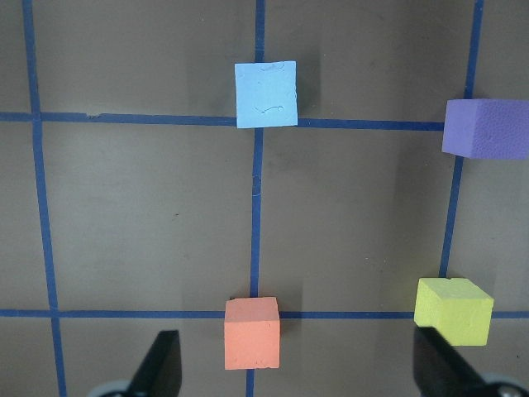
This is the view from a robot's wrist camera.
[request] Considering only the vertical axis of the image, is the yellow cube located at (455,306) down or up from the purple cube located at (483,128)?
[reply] Down.
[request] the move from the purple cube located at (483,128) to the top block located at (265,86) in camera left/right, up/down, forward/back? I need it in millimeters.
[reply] 217 mm left, 38 mm up and 14 mm back.
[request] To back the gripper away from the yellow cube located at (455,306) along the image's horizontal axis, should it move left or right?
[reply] Left.
